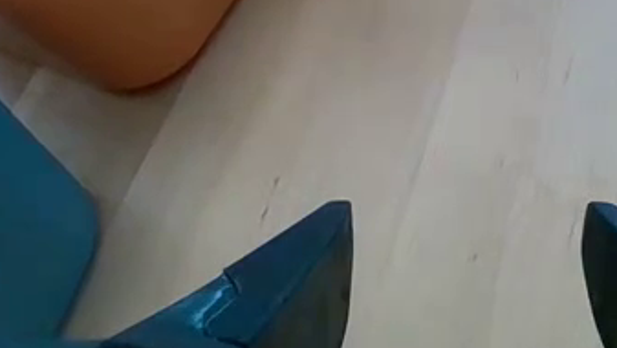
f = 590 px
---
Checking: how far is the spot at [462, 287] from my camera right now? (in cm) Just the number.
25.6
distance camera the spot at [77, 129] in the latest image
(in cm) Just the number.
34.4
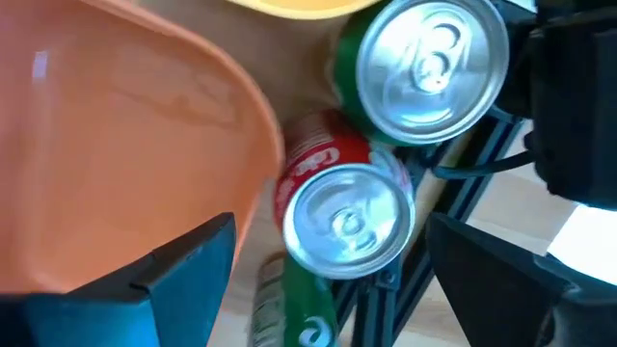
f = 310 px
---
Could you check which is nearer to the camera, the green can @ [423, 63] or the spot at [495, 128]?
green can @ [423, 63]
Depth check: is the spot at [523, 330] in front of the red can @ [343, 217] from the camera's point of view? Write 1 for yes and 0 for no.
1
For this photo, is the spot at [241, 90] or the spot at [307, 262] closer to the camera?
spot at [307, 262]
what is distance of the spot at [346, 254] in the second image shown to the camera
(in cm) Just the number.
14.1
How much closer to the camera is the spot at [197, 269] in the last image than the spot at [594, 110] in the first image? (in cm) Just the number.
19.6
